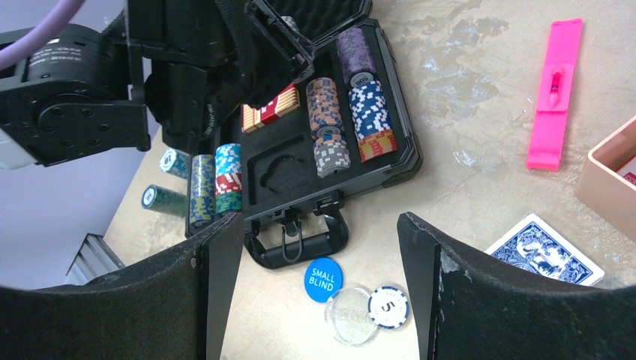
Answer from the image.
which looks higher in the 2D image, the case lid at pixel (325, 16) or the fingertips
the case lid at pixel (325, 16)
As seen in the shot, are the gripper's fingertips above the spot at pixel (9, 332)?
yes
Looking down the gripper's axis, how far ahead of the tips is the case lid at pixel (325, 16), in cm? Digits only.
37.1
